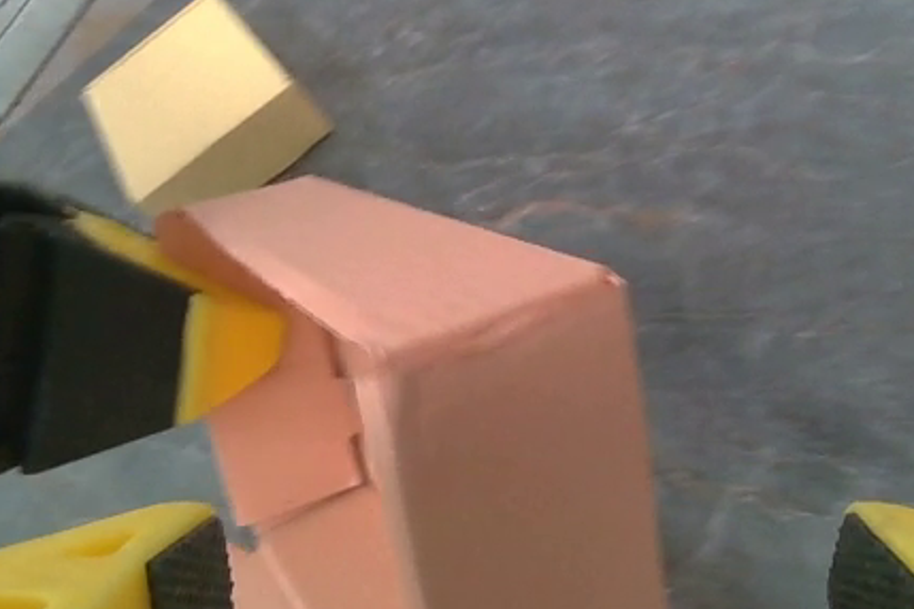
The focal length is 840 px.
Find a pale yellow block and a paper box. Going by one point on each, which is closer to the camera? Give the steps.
Pale yellow block: at (199, 118), depth ≈ 44.5 cm
Paper box: at (448, 586), depth ≈ 11.2 cm
Comparison: 11.2 < 44.5
Closer to the camera: paper box
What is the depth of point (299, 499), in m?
0.254
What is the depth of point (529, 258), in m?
0.136
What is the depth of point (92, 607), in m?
0.067
